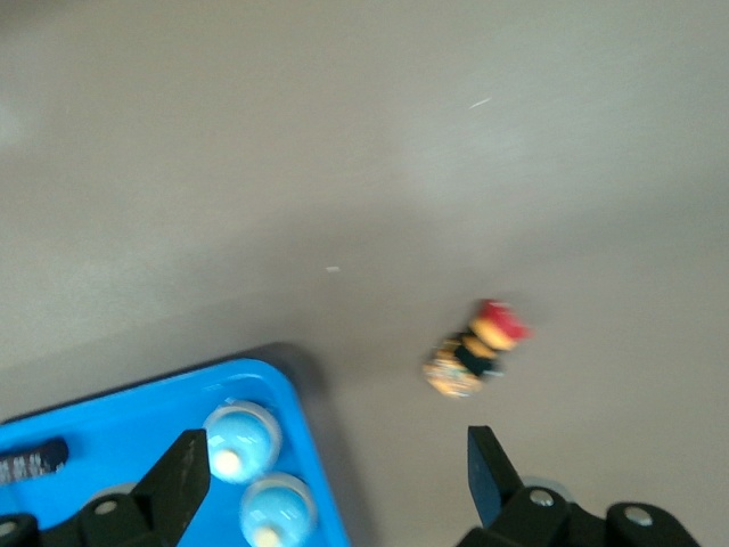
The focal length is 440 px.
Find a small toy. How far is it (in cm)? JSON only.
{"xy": [467, 358], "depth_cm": 32.8}
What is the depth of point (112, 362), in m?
0.38
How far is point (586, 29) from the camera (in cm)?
30.7
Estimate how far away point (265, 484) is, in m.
0.37
